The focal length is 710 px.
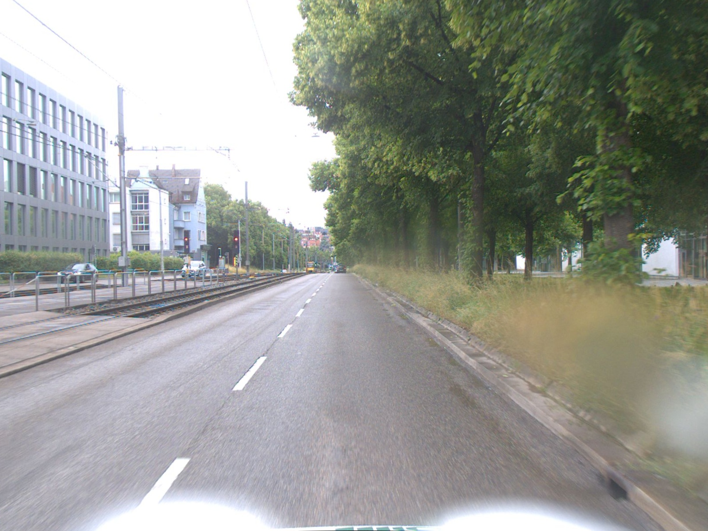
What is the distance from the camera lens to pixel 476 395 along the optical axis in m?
8.07

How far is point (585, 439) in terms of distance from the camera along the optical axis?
227 inches

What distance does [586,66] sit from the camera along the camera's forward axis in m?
8.40

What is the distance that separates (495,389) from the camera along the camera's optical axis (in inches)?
333

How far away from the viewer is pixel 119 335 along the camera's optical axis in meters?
14.1

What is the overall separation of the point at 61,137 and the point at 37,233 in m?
11.2

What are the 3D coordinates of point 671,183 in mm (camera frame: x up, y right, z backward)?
(2235, 9042, -20340)

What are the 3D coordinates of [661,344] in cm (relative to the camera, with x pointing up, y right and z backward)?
(-60, 244, -566)

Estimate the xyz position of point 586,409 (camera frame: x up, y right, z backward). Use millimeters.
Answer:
(-1248, 2123, -6521)

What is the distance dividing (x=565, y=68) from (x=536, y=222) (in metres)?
32.2

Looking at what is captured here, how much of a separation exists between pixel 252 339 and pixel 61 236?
2570 inches

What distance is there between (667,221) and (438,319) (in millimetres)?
18667

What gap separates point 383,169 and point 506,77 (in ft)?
62.1

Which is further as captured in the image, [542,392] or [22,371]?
[22,371]

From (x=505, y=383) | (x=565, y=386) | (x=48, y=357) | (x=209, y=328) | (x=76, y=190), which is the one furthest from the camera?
(x=76, y=190)

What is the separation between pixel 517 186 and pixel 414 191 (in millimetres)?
4249

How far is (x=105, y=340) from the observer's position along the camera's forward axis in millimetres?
13107

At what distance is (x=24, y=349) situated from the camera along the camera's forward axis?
11.6 m

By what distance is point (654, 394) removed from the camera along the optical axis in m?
5.48

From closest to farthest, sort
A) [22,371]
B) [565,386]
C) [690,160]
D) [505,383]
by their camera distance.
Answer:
[565,386], [505,383], [22,371], [690,160]

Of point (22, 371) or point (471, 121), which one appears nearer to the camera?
point (22, 371)

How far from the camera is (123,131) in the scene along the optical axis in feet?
130

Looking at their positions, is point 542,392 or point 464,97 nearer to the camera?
point 542,392
